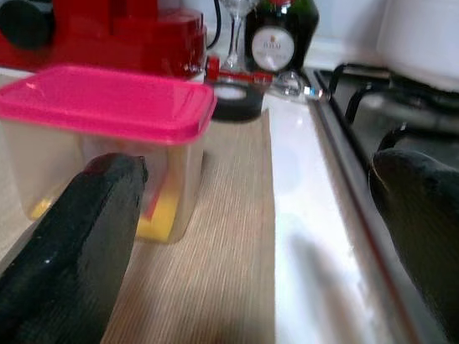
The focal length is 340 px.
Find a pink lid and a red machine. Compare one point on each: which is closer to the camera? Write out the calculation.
Pink lid: at (78, 98), depth: about 14.9 cm
Red machine: at (121, 18), depth: about 35.3 cm
Depths: 14.9 < 35.3
Answer: pink lid
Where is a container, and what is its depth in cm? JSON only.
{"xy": [67, 115], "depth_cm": 13.3}
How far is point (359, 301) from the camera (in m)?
0.144
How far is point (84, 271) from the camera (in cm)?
6.1
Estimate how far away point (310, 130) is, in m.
0.304
